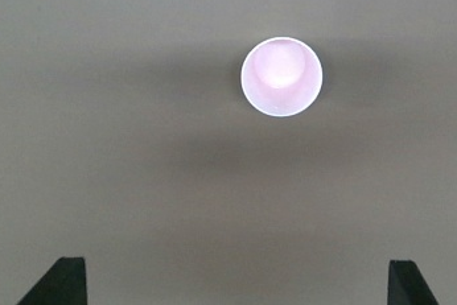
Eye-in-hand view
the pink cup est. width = 0.08 m
